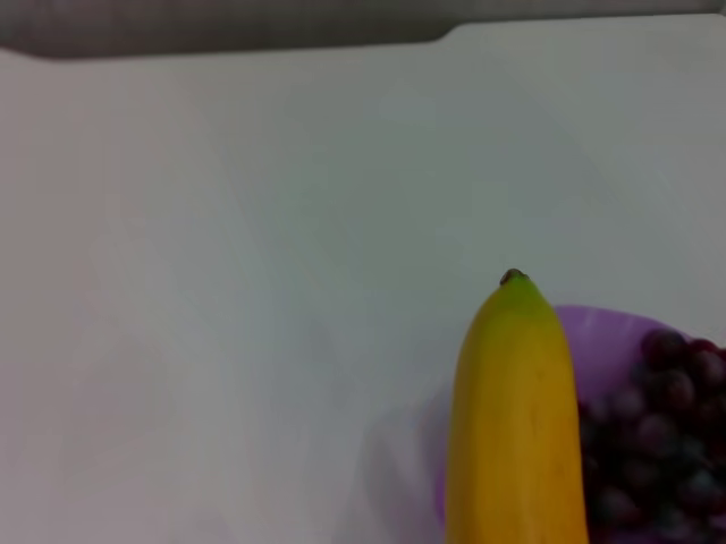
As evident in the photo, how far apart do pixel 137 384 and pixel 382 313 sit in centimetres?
14.2

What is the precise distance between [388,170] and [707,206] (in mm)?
271

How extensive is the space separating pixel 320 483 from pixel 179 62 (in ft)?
0.974

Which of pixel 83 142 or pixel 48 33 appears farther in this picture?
pixel 48 33

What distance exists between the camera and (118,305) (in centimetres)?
35.5

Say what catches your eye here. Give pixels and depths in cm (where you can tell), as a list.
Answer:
- plate (601,333): 37.1 cm
- banana (513,431)

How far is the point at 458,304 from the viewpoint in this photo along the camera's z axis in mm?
422

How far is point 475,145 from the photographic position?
20.75 inches

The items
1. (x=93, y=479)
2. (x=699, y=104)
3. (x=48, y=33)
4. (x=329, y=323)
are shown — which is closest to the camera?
(x=93, y=479)

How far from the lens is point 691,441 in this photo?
318 millimetres

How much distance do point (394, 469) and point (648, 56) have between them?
550 millimetres

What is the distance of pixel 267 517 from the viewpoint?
0.310 metres

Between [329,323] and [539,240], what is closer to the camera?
[329,323]

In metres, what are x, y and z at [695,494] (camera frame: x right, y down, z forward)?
(0.148, 0.096, 0.304)

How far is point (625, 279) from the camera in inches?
18.77

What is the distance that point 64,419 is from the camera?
31.1cm

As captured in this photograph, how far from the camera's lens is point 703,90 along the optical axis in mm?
685

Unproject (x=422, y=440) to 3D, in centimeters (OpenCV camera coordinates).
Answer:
(3.5, 8.5, 35.7)
